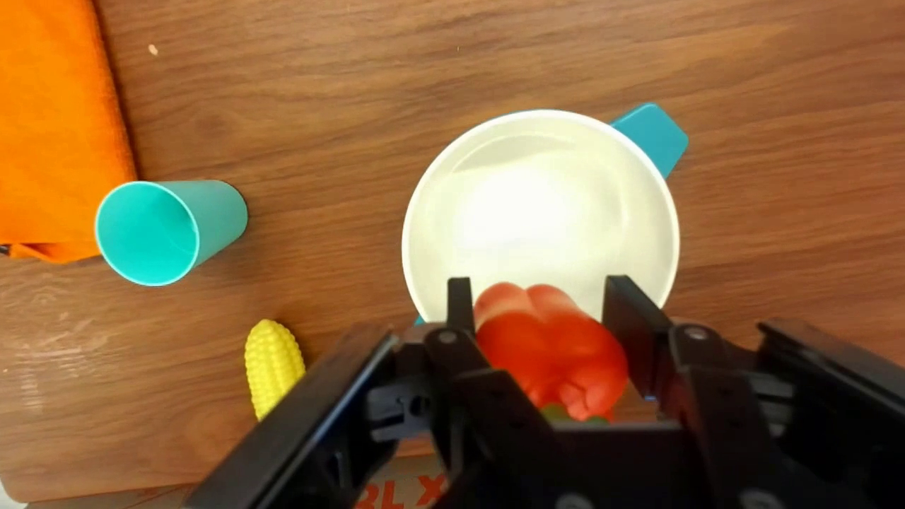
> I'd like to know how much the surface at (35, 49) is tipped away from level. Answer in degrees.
Around 3 deg.
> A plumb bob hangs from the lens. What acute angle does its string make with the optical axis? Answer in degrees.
Around 13 deg.
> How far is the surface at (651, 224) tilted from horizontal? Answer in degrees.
Around 79 deg.
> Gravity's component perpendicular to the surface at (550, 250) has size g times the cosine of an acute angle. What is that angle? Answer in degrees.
Around 2 deg.
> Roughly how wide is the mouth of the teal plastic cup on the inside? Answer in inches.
Around 1.8in.
